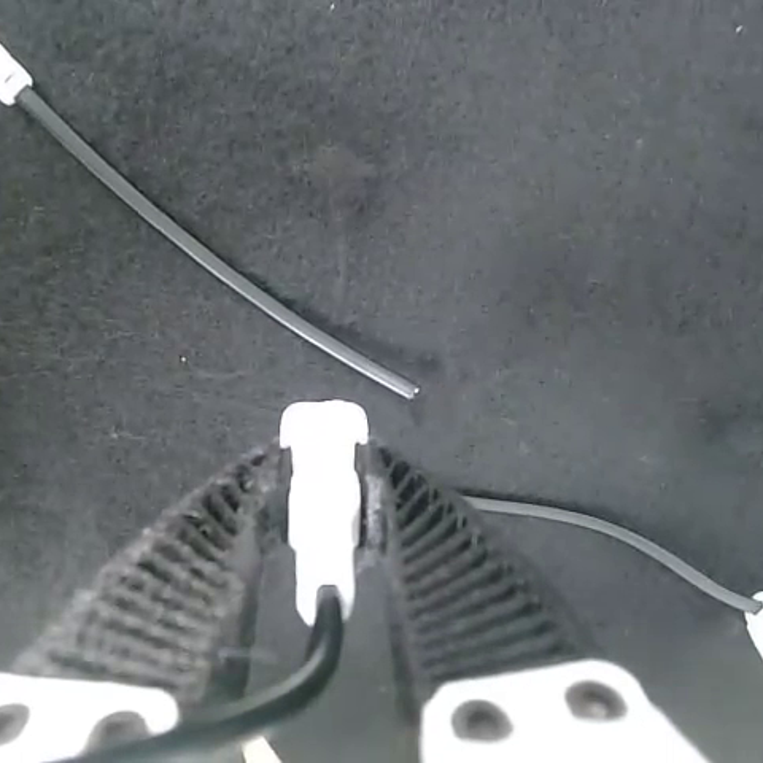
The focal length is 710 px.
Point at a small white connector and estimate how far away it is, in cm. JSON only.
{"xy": [323, 433], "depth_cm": 13.1}
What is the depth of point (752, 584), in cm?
24.1
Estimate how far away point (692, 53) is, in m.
0.204
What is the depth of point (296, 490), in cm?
12.1
